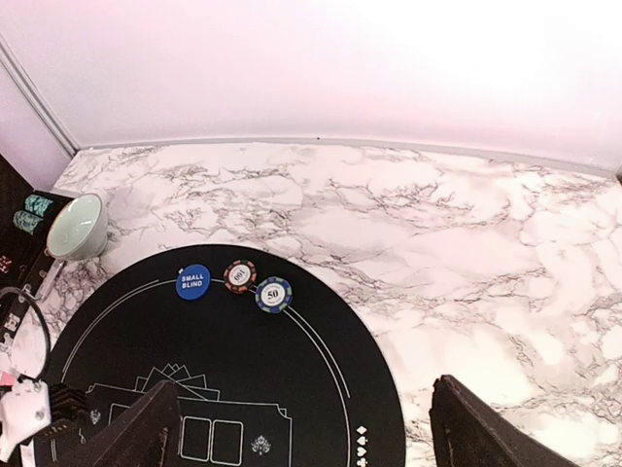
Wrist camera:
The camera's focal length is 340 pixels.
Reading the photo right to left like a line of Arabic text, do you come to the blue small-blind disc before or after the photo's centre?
After.
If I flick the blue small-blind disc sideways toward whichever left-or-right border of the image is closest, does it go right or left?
Left.
